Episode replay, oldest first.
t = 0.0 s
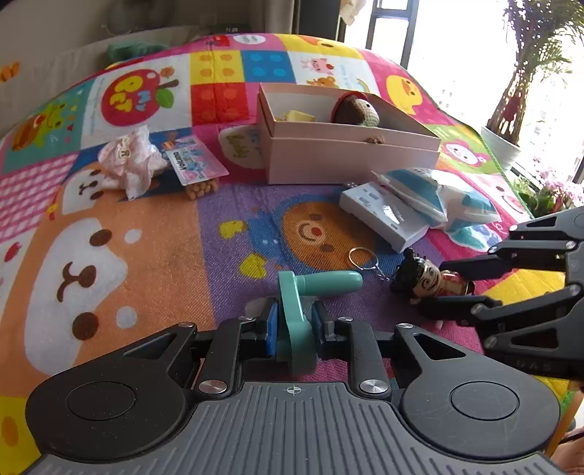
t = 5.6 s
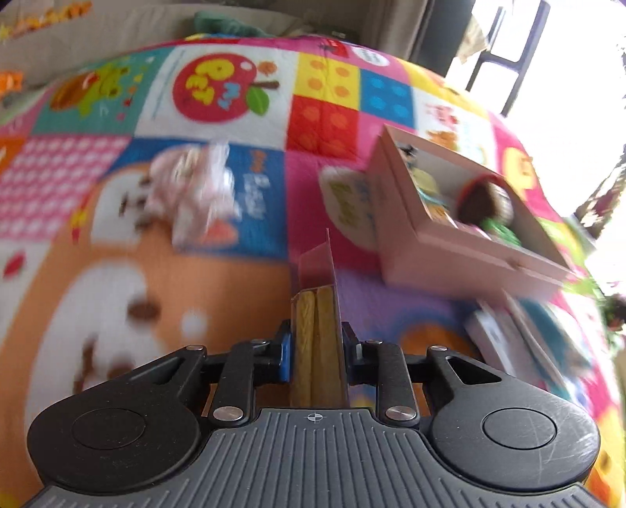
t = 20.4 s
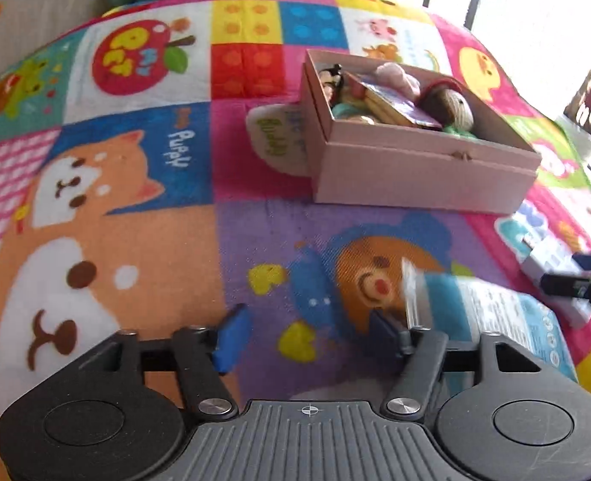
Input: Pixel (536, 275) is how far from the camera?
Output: 19.6 cm
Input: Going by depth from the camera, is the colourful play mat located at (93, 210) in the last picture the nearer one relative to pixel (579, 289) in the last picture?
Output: No
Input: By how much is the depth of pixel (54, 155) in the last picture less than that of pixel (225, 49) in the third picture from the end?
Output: 16.9 cm
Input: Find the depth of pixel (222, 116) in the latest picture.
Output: 32.4 cm
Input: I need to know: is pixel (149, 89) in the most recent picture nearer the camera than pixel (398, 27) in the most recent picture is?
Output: Yes
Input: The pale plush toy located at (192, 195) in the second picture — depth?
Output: 19.2 cm
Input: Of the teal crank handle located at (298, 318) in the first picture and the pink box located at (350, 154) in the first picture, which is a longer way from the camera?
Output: The pink box
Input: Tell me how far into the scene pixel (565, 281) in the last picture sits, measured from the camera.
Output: 16.5 cm
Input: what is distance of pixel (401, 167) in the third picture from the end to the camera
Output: 28.4 cm
